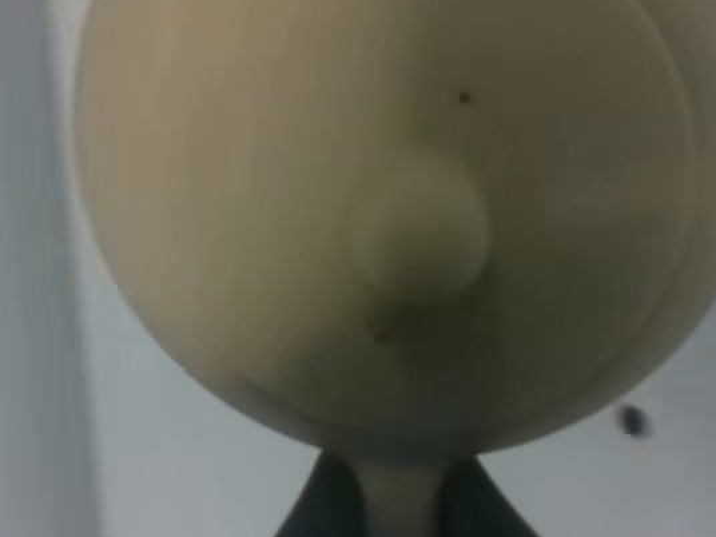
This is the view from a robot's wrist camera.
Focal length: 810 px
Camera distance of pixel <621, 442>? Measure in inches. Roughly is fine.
8 inches

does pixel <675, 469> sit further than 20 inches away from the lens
no

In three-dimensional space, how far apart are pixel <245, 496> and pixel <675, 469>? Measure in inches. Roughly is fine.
7 inches

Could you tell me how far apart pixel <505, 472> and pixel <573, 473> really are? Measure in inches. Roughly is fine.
1 inch

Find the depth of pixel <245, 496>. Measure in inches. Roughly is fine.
13 inches

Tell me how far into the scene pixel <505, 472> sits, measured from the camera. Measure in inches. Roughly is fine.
9 inches

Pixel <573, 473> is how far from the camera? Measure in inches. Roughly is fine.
9 inches

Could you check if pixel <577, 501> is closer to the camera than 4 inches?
no

